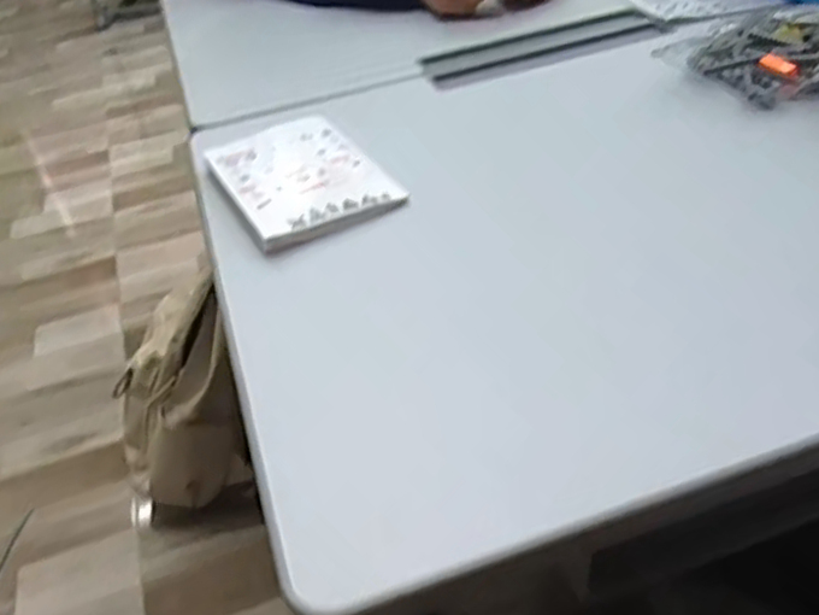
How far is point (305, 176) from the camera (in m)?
0.589
